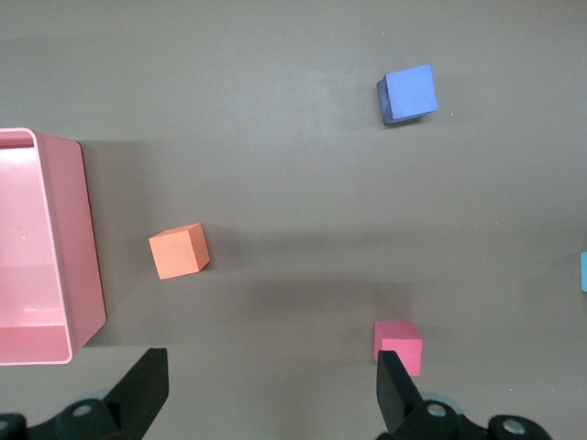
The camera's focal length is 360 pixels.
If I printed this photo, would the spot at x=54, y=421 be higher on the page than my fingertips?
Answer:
No
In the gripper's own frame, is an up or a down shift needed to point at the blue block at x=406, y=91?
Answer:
Up
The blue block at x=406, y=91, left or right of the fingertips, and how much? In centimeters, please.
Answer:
Right by 15.2 cm
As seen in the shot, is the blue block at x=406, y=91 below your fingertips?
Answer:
No
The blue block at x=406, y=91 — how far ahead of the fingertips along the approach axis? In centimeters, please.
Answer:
31.1 cm
